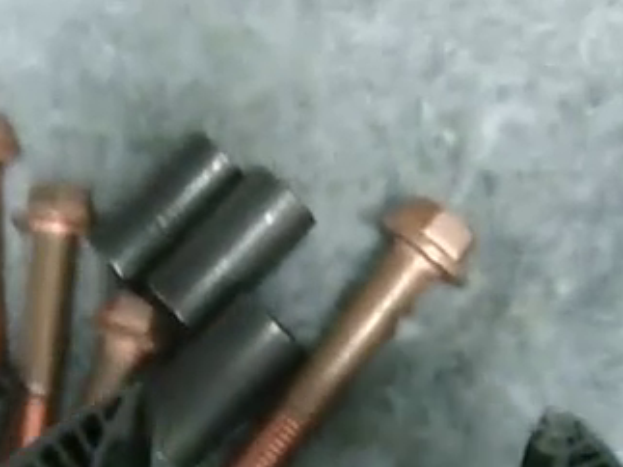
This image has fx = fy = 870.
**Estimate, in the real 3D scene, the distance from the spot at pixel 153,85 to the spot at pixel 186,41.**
Around 1.3 centimetres

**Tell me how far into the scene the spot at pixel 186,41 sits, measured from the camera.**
Around 20.8 centimetres

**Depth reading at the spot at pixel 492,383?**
Around 16.1 centimetres

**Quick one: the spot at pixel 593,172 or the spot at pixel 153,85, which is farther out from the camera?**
The spot at pixel 153,85

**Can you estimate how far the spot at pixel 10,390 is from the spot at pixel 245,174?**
Around 6.6 centimetres

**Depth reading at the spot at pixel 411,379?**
Around 16.5 centimetres

